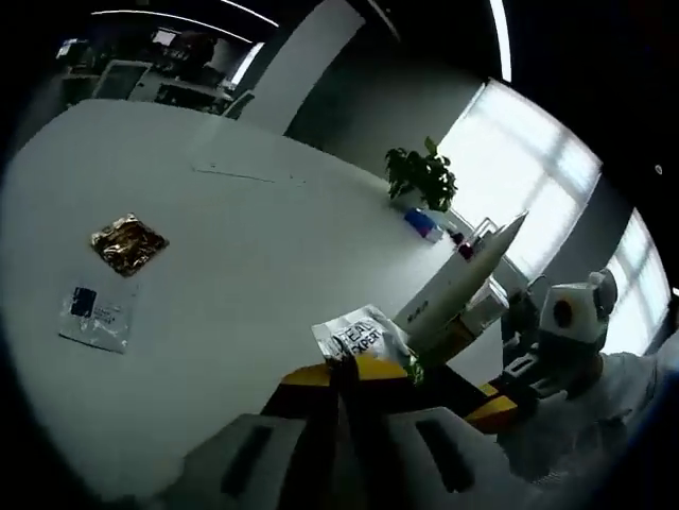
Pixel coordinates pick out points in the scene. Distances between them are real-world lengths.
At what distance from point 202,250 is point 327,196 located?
384 mm

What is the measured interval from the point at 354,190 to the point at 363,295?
55.1 centimetres

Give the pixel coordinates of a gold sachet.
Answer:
(127, 242)

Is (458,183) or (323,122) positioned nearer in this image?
(458,183)

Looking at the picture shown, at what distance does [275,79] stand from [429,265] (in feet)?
9.09

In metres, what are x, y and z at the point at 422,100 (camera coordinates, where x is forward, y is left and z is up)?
(2.201, -0.993, 1.930)

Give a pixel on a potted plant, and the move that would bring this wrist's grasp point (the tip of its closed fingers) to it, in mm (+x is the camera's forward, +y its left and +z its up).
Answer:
(422, 175), offset (758, -343, 389)

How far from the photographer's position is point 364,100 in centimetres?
262.5

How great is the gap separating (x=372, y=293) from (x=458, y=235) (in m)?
1.23

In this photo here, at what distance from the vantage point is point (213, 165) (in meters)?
0.33

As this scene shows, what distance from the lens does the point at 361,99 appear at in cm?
264.9

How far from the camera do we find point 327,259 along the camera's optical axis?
0.992 ft

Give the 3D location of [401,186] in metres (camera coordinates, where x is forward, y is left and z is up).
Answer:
(0.924, -0.252, 0.296)

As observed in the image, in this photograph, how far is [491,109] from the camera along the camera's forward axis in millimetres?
1795

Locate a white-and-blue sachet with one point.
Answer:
[98, 313]

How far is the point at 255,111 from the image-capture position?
7.161 ft

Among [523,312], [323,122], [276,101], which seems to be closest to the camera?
[523,312]

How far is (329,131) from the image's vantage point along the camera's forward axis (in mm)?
2973

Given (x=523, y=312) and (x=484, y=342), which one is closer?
(x=484, y=342)

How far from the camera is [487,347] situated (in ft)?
1.18
